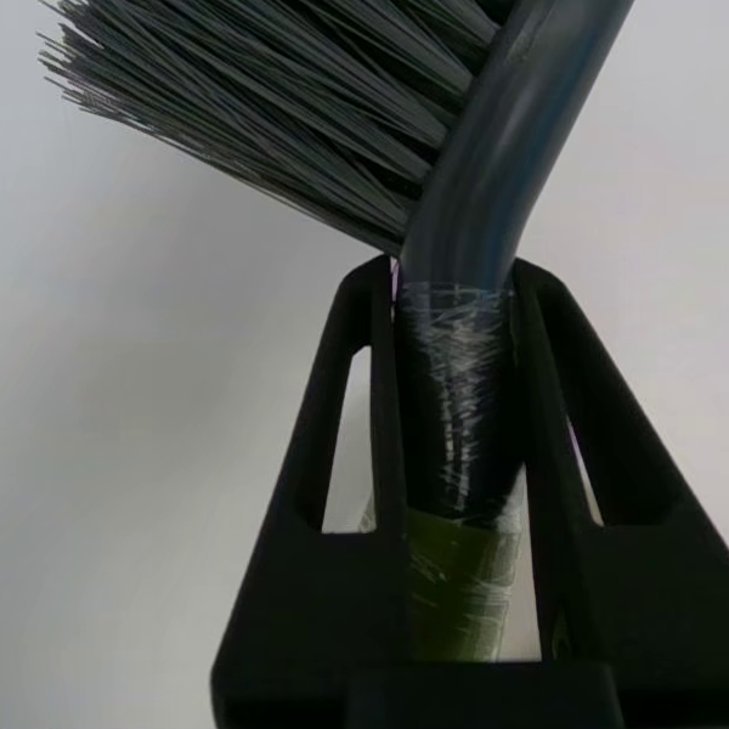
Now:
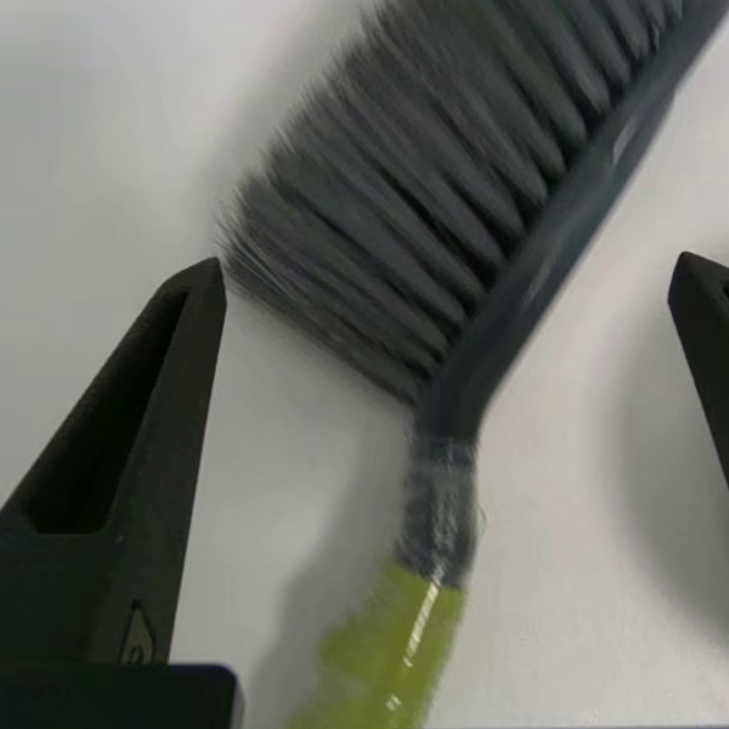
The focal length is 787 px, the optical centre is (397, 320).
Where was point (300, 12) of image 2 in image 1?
[182, 183]
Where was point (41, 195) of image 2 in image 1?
[16, 299]
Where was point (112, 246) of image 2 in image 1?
[53, 336]
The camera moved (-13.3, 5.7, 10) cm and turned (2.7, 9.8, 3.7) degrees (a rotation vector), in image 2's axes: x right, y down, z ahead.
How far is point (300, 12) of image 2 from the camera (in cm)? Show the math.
In image 1: (182, 183)
Lens distortion: small
With the camera's turn undone = (182, 183) rotated by (-2.7, -9.8, -3.7) degrees = (23, 233)
Shift in x = 23 − 300 = -277 px
Pixels from centre = 23 − 397 = -374 px
Depth = (focal length × move right − pixels from centre × move ahead) ÷ shift = (787 × (-13.3) − (-374) × 10) ÷ (-277) = (-10467.1 − (-3740)) ÷ (-277) = -6727.1 ÷ (-277) = 24.3 cm
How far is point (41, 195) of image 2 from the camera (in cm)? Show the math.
In image 1: (16, 299)
Lens distortion: small
With the camera's turn undone = (16, 299) rotated by (-2.7, -9.8, -3.7) degrees = (-167, 368)
Shift in x = -167 − 41 = -208 px
Pixels from centre = -167 − 397 = -564 px
Depth = (focal length × move right − pixels from centre × move ahead) ÷ shift = (787 × (-13.3) − (-564) × 10) ÷ (-208) = (-10467.1 − (-5640)) ÷ (-208) = -4827.1 ÷ (-208) = 23.2 cm
